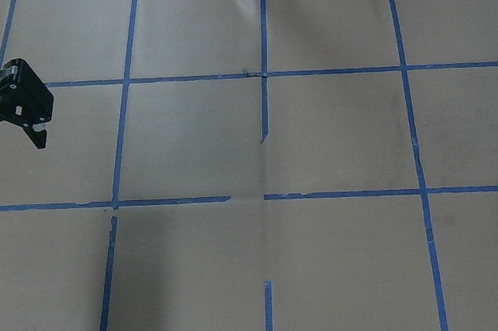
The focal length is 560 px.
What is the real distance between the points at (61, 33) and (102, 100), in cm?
17.9
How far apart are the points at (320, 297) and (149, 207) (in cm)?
30.4
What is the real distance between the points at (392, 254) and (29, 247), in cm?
55.7
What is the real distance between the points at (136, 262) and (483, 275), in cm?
51.5
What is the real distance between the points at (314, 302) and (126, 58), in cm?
55.4
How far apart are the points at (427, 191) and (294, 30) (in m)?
0.385
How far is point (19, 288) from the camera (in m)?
0.839
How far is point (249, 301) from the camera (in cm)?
81.6
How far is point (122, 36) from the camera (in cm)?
103.8
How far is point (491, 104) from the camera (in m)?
0.934
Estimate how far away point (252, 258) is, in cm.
84.2
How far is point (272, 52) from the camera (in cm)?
99.9
